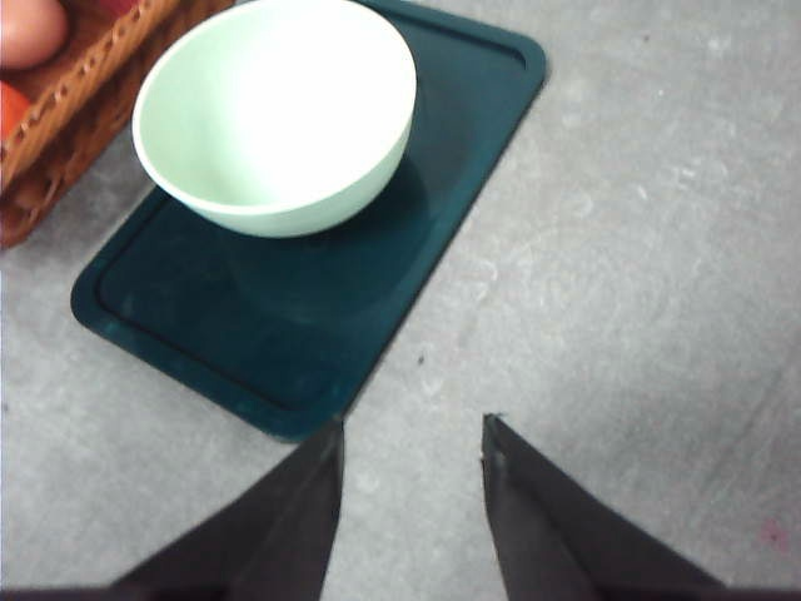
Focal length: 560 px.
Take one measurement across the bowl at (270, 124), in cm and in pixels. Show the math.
Actual size ≈ 13.1 cm
Opposite edges: (133, 118), (411, 118)
Size in the image = 411 − 133 = 278 px
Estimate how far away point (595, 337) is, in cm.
26.5
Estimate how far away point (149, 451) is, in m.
0.260
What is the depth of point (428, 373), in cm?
26.5
